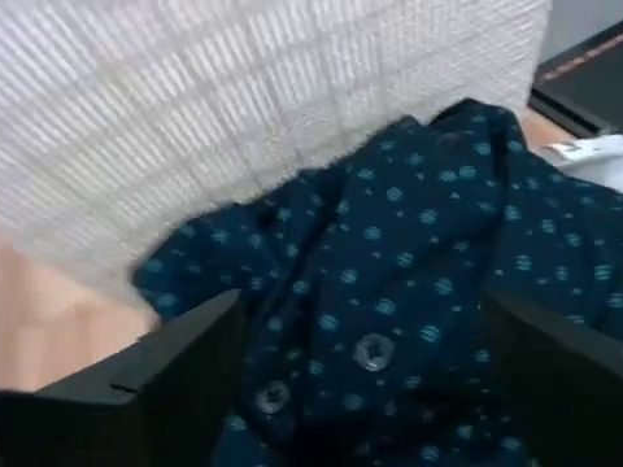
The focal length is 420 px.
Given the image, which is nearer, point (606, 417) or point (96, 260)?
point (606, 417)

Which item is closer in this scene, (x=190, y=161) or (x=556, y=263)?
(x=556, y=263)

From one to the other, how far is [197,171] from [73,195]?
51mm

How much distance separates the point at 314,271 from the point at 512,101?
0.566 ft

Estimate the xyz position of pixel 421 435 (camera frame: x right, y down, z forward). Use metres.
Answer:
(0.033, 0.060, 0.122)

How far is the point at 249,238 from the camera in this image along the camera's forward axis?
0.145 metres

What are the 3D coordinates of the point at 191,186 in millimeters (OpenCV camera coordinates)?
(-55, -22, 197)

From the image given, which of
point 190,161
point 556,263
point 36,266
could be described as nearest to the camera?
point 556,263

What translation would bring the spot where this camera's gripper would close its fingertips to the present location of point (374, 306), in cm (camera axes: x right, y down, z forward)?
(0.4, 0.1, 1.3)

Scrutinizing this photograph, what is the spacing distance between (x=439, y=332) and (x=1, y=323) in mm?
317

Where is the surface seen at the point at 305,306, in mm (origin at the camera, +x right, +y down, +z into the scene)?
(-2, 23, 132)

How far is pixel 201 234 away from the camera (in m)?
0.153

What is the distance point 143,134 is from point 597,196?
0.556 feet

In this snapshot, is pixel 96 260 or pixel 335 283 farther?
pixel 96 260

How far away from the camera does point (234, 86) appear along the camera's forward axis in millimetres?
168

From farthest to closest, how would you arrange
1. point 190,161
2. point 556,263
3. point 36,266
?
point 36,266 → point 190,161 → point 556,263

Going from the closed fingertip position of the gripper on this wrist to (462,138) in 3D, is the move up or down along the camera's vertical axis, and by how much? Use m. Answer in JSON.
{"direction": "up", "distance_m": 0.052}

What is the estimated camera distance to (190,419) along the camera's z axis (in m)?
0.073

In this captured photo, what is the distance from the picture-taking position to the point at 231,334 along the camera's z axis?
92 mm

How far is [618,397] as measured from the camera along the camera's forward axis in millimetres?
60

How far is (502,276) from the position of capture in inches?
4.63

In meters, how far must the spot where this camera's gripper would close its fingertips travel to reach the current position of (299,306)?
0.030

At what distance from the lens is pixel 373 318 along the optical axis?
12.2 cm

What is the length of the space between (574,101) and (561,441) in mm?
259

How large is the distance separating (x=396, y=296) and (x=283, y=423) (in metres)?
0.052

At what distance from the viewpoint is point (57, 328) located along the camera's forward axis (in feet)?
0.926

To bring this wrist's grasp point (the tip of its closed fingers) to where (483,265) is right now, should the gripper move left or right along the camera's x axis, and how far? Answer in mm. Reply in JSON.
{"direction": "right", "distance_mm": 36}
